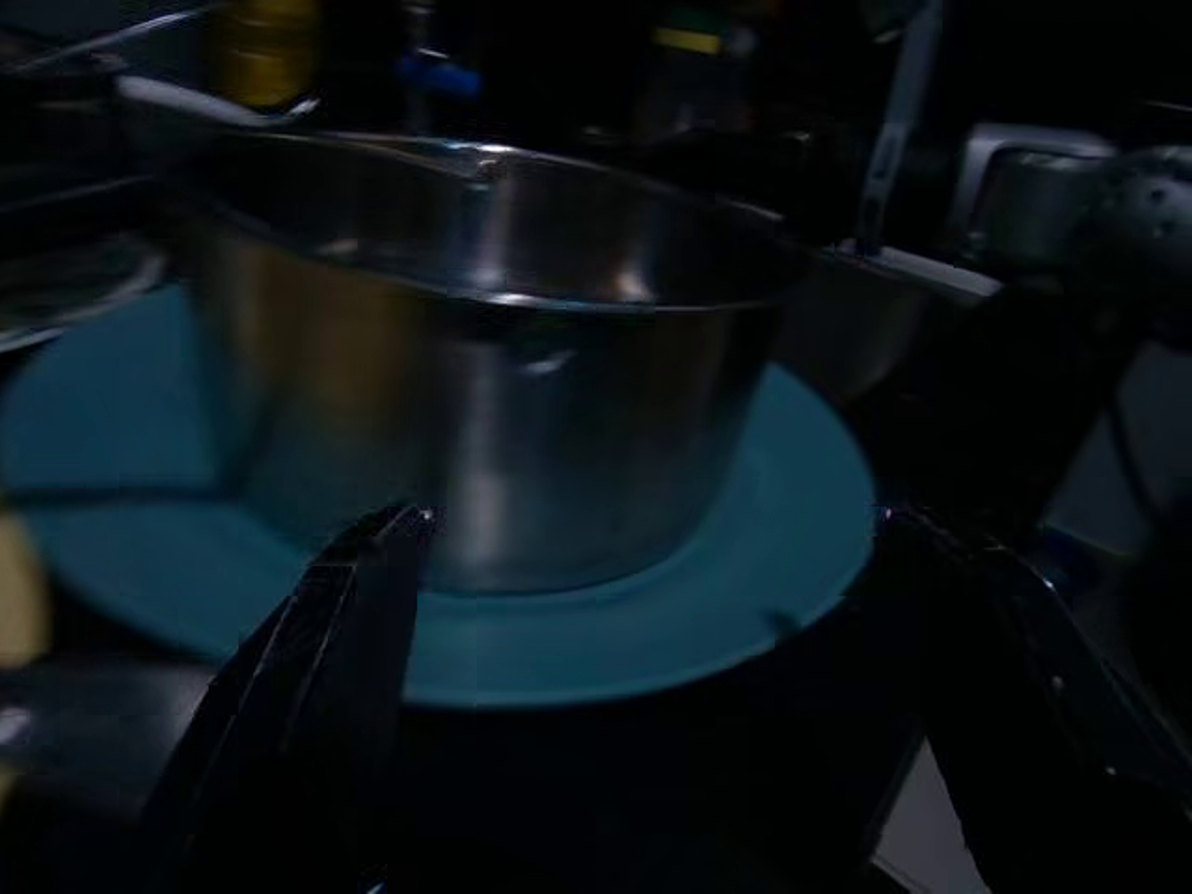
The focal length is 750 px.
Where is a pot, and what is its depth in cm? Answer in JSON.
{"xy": [511, 339], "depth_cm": 13.6}
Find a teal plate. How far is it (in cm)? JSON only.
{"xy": [176, 563], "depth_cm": 14.6}
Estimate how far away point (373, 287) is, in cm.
13.3
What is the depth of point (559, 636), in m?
0.151
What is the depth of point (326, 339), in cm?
14.1
